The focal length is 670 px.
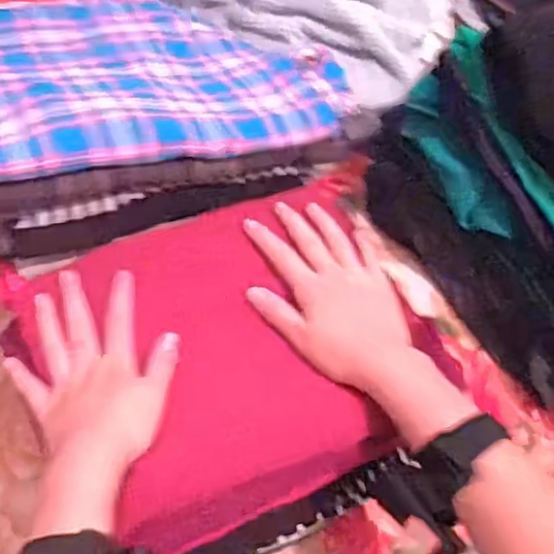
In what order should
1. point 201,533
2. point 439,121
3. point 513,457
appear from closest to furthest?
point 513,457, point 201,533, point 439,121

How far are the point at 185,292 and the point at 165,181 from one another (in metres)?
0.10

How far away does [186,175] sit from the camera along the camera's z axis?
1.894 ft

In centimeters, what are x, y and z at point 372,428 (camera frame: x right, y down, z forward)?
(6.7, 10.7, 48.7)

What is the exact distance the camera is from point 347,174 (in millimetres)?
824

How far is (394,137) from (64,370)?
0.42 m

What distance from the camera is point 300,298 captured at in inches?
21.17

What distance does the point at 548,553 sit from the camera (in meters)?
0.38

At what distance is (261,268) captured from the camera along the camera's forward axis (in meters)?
0.56

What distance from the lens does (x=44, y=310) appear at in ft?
1.73

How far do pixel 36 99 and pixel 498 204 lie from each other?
41.4cm

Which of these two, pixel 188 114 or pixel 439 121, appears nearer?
pixel 188 114

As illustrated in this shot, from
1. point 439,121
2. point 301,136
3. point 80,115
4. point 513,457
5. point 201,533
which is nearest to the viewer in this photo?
point 513,457

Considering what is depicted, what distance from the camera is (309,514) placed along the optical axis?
564mm

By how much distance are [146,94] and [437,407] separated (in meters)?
0.35

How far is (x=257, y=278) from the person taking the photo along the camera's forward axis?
55.2cm

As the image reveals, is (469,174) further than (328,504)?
Yes

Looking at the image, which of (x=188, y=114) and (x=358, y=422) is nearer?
(x=358, y=422)

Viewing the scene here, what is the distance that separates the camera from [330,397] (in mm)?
503

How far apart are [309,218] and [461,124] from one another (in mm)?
176

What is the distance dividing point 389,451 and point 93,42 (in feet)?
1.53

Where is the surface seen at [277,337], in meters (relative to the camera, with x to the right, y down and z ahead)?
(0.000, 0.047, 0.528)

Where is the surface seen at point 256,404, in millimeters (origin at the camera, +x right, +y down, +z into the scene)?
(-16, 96, 511)
